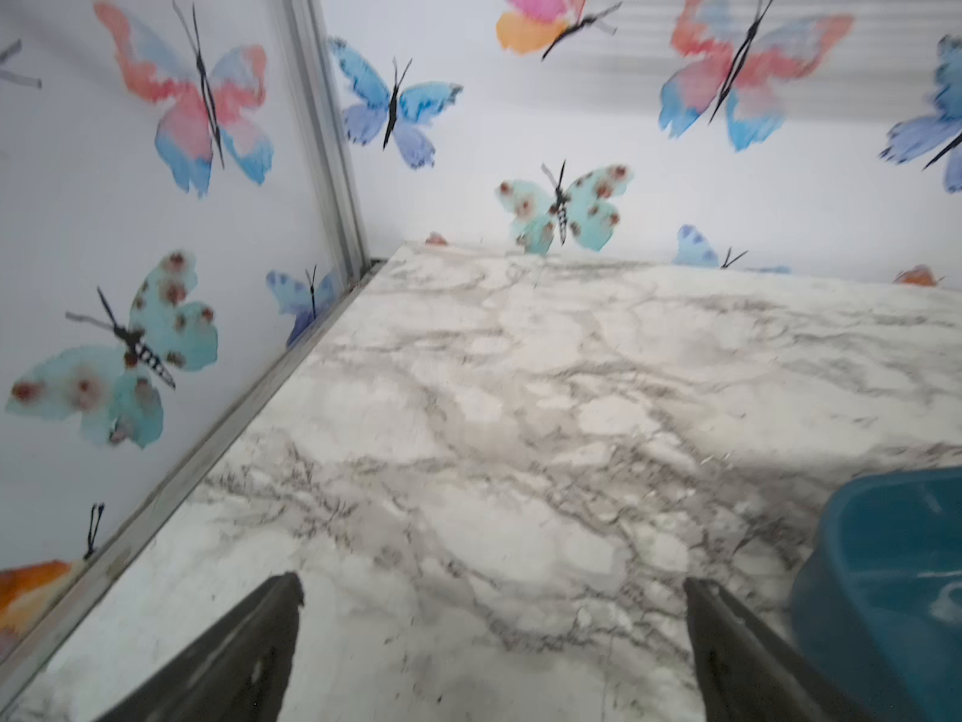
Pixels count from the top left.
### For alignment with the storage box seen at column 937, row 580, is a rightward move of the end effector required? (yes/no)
yes

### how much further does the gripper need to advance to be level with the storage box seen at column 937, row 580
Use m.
~0.075 meters

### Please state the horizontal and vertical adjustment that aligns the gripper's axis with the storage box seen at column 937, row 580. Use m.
right: 0.227 meters, then down: 0.095 meters

